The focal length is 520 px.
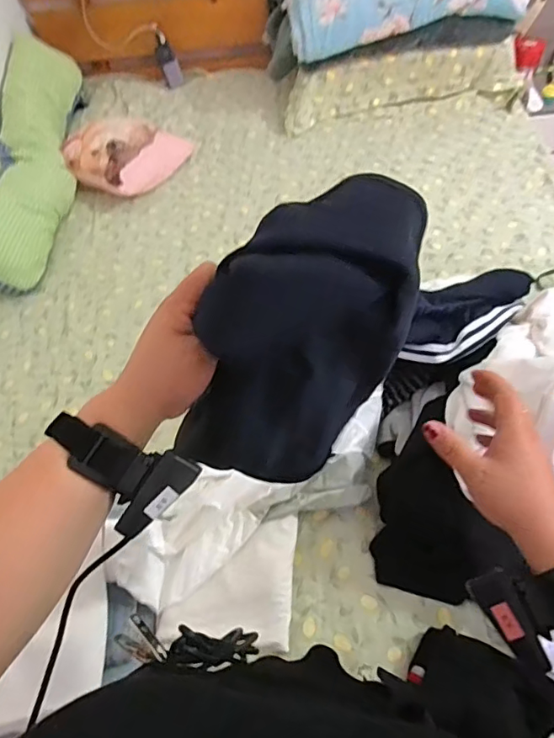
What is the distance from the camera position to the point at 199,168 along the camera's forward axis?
1.43m

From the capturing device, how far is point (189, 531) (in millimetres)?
810

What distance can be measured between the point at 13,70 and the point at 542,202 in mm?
1388

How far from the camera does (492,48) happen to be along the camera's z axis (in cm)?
134.5

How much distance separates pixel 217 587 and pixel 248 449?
0.41m

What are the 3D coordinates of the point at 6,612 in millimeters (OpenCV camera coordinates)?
(-158, 143, 301)

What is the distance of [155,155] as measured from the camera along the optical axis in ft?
4.54

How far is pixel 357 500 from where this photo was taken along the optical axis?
814mm

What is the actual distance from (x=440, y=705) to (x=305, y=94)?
1430 mm

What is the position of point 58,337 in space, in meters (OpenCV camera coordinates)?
(-0.463, -0.066, 1.115)

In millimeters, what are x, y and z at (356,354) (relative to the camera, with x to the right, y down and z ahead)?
(64, -11, 412)

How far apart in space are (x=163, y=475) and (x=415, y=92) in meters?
1.43

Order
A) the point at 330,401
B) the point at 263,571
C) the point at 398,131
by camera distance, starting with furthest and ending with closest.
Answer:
the point at 398,131 > the point at 263,571 > the point at 330,401

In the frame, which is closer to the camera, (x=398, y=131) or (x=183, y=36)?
(x=398, y=131)

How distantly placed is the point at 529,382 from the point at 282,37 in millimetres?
1300

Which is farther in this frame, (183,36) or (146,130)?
(183,36)

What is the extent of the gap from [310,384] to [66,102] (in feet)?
4.83

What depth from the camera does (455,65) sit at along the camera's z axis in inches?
54.39

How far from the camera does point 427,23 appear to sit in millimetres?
1291

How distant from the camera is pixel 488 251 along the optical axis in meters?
1.14

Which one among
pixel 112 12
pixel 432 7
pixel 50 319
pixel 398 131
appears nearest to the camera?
pixel 50 319

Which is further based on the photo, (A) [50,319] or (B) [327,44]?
(B) [327,44]

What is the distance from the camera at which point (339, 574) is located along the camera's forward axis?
776 millimetres
